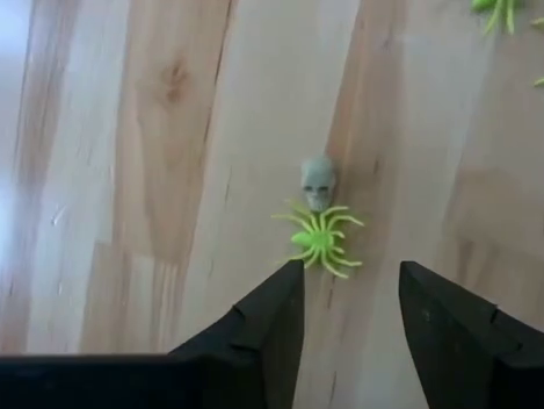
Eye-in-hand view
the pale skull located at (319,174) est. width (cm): 1
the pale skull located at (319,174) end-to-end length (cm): 2
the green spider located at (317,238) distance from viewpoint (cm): 14
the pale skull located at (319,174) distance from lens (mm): 134
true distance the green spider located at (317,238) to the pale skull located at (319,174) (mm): 23
